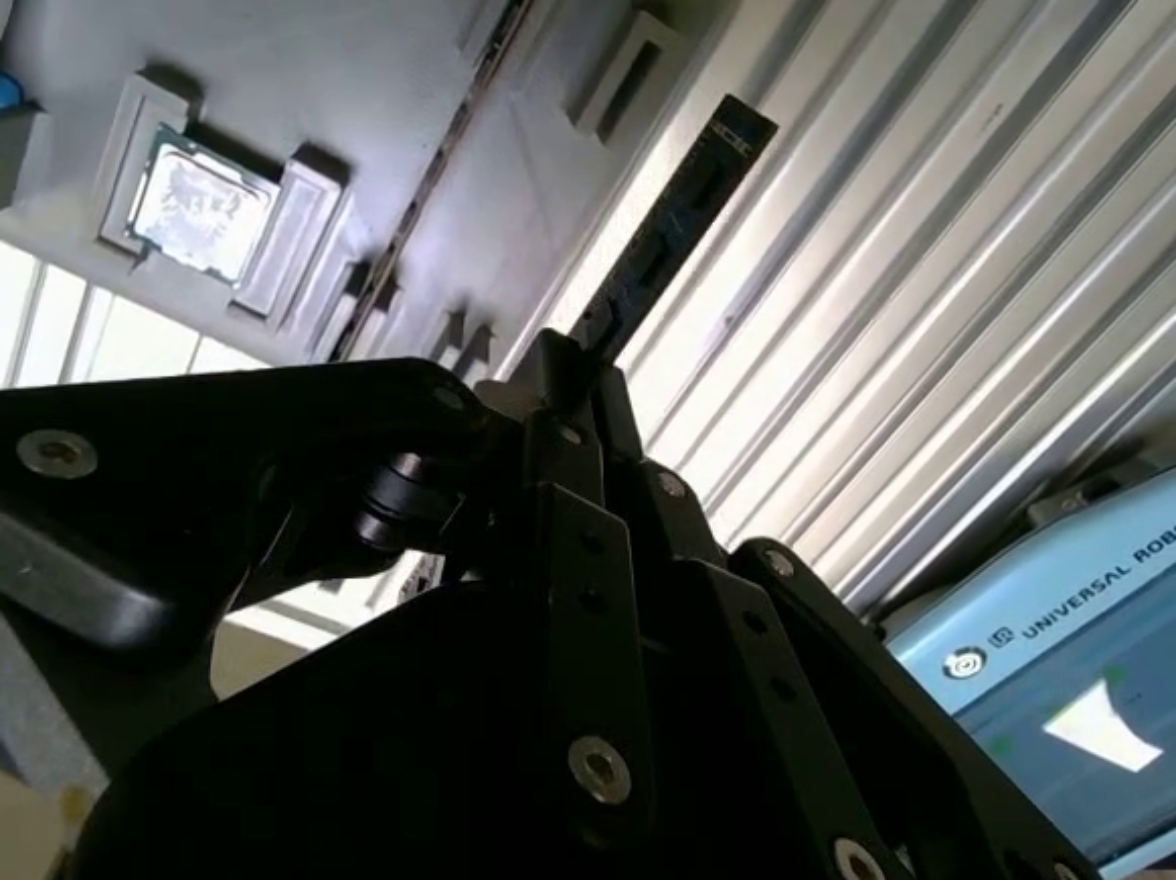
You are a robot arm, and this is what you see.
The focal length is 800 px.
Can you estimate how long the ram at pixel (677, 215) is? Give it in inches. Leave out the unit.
2.0

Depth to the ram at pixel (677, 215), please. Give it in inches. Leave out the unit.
5.3

